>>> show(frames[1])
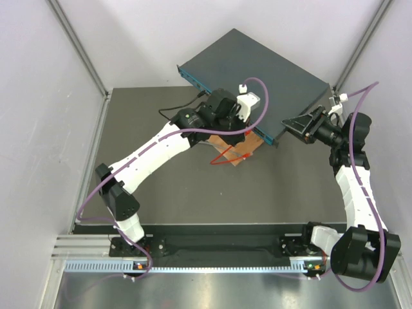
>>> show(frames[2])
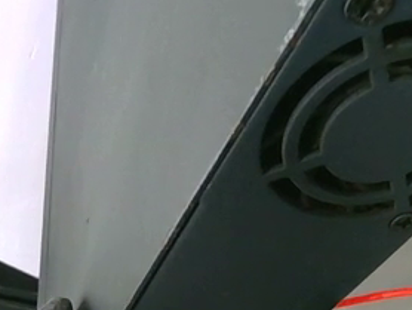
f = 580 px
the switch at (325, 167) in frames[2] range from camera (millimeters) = 85
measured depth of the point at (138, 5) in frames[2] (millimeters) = 147
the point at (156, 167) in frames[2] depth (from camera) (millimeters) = 106
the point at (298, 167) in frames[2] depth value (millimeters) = 84
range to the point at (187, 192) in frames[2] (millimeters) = 89
